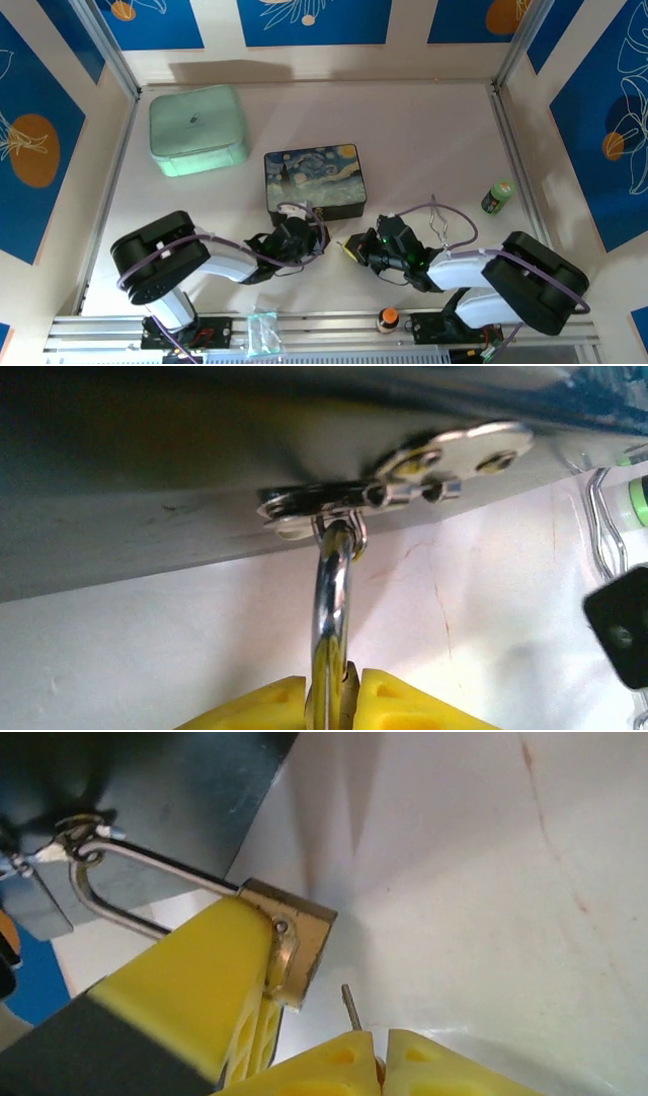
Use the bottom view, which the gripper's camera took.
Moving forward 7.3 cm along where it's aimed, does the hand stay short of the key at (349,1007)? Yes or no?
No
